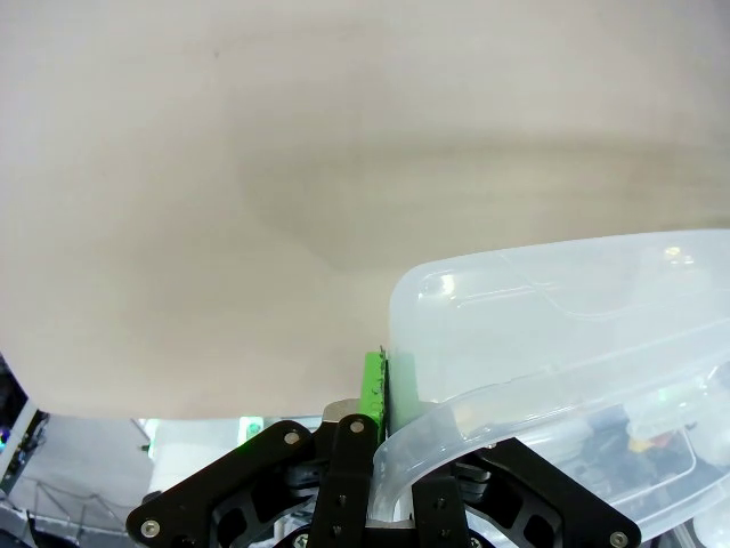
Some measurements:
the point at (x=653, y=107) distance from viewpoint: 0.268 m
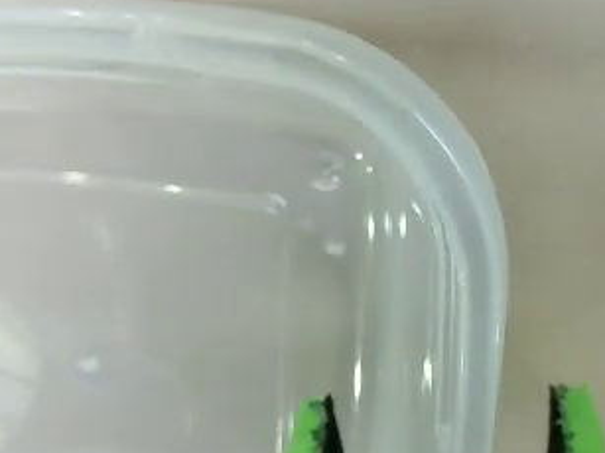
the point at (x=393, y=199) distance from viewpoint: 0.181 m
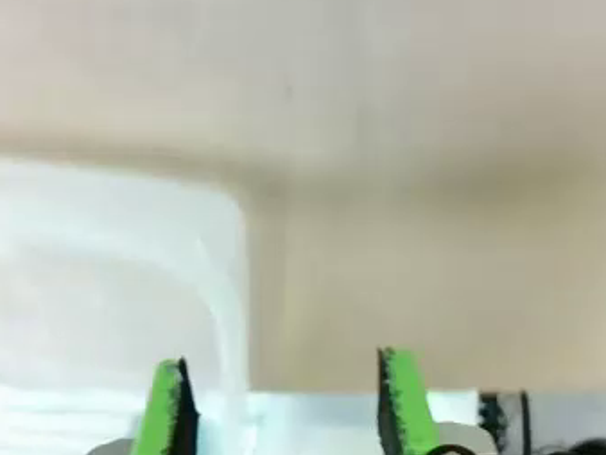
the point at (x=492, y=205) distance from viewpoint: 0.306 m
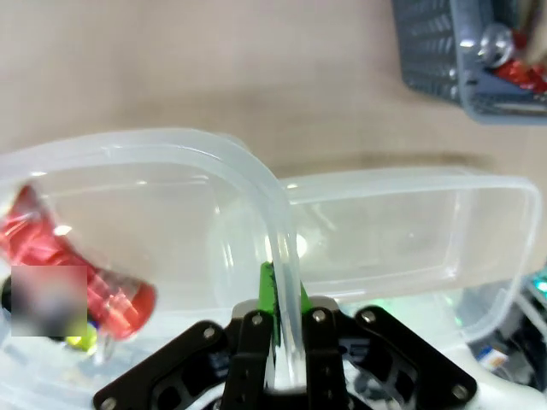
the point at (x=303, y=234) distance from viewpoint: 0.346 m
